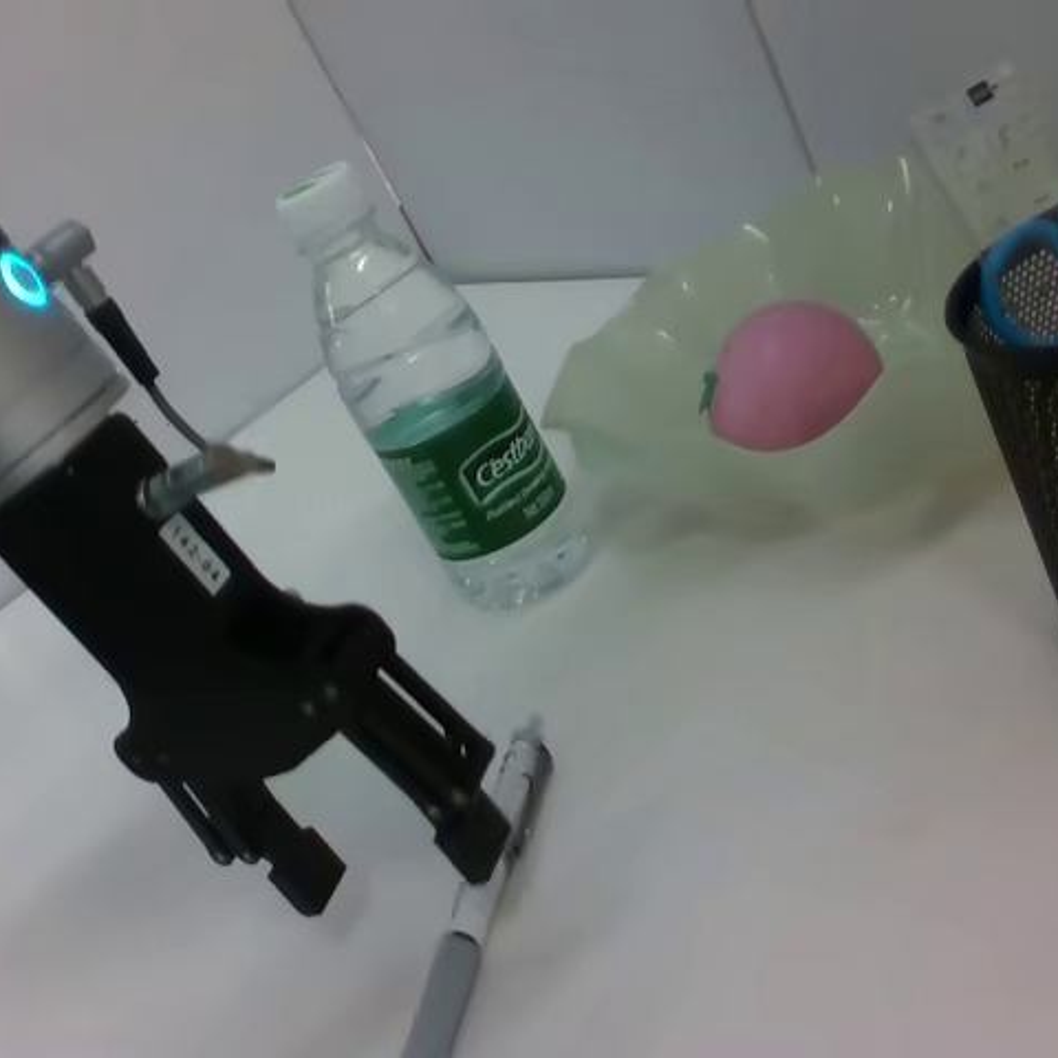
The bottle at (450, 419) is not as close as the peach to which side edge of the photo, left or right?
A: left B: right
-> B
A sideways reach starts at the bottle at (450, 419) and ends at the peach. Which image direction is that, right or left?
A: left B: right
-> B
